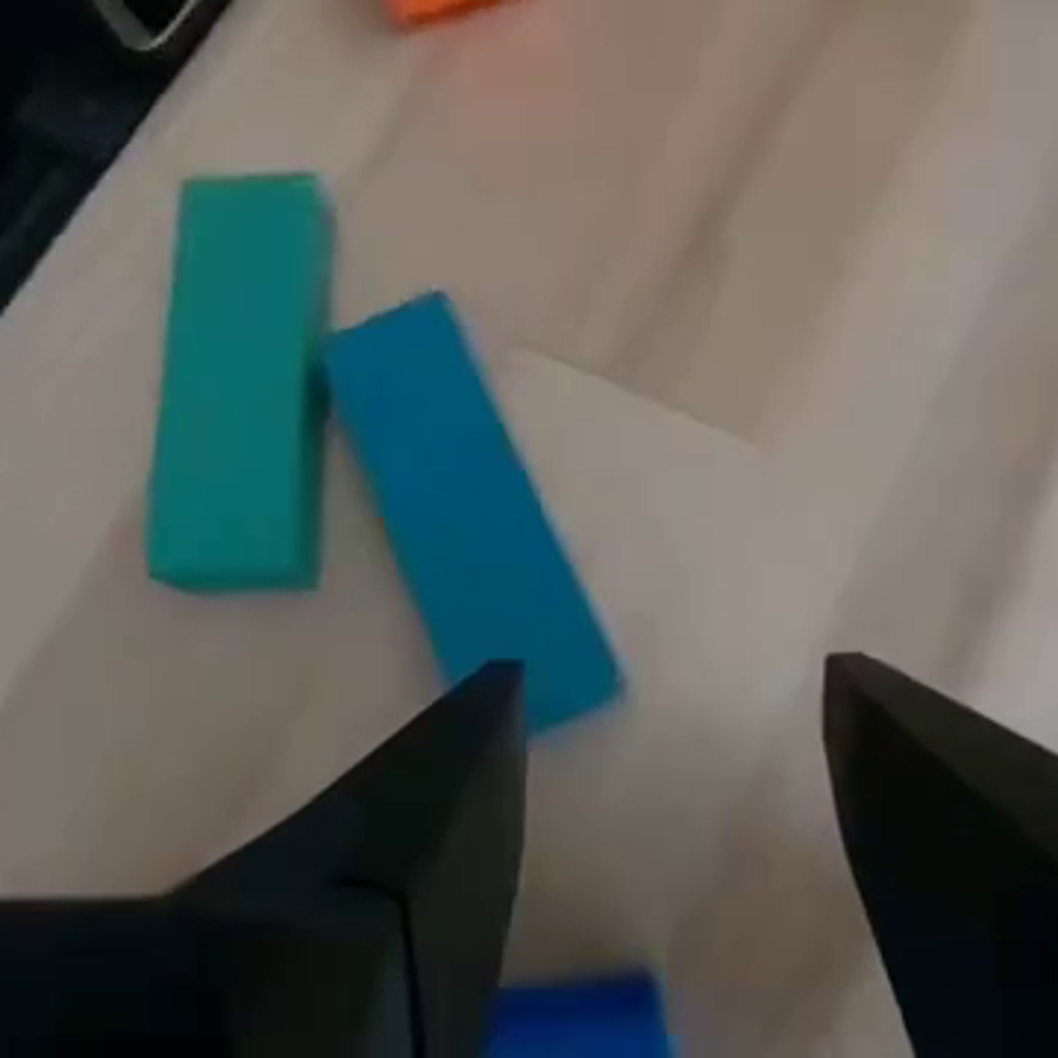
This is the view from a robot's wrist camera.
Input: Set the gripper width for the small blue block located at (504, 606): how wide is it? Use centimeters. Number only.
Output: 2.4
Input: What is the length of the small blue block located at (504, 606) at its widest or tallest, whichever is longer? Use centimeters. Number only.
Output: 7.3
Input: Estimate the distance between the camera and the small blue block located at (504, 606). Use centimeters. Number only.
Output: 14.5
